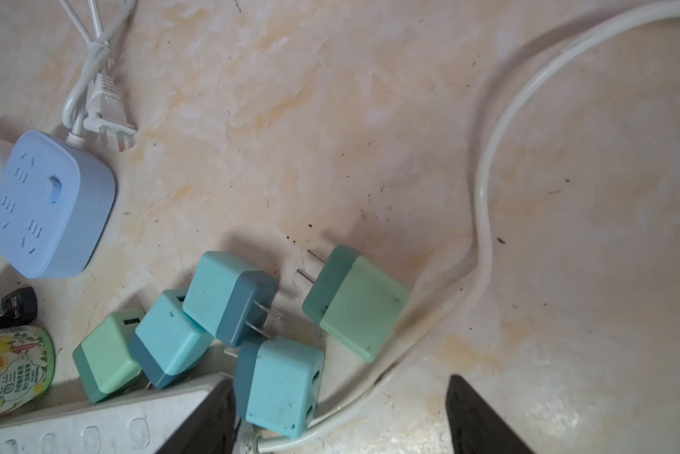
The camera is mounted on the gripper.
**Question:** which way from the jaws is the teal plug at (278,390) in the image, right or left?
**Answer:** left

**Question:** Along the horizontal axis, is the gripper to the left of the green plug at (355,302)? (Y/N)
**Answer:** Y

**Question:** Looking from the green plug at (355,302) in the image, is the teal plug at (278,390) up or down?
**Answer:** down

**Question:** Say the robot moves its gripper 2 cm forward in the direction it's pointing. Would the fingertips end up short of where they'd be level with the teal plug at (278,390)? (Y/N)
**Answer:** Y

